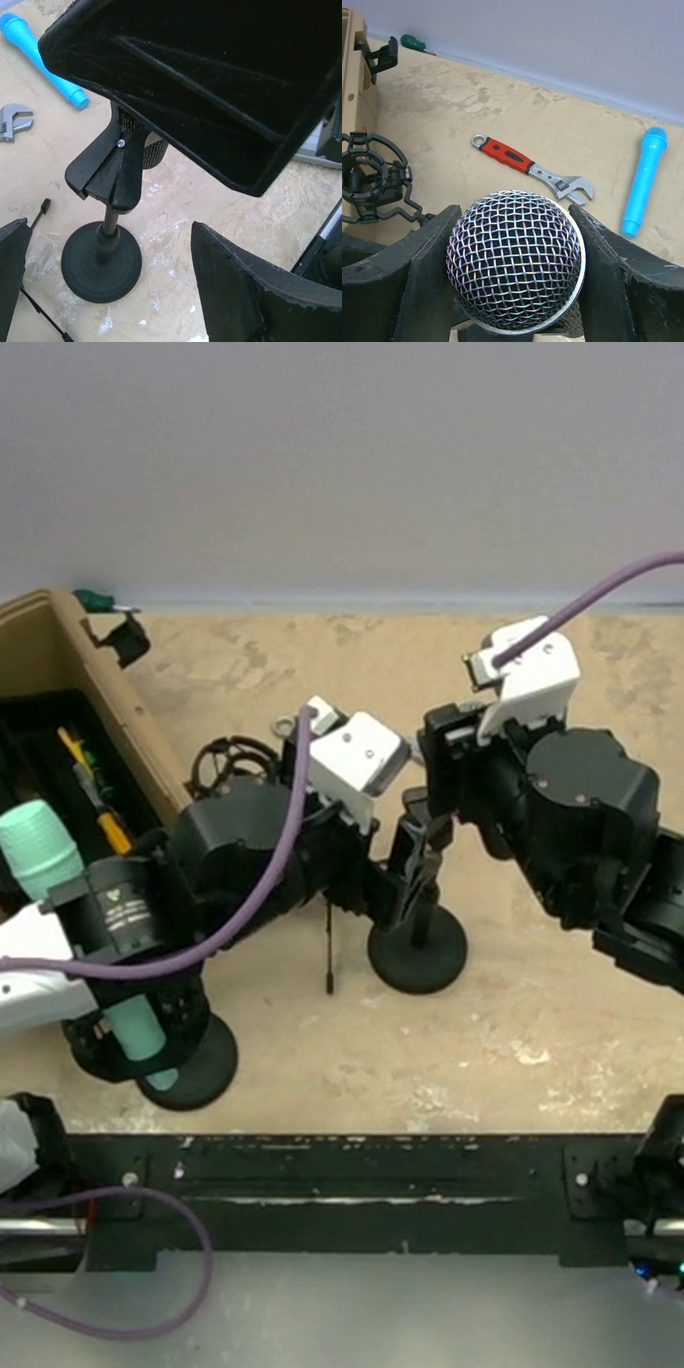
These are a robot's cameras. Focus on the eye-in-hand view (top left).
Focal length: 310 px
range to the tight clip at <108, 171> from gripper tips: 1.1 inches
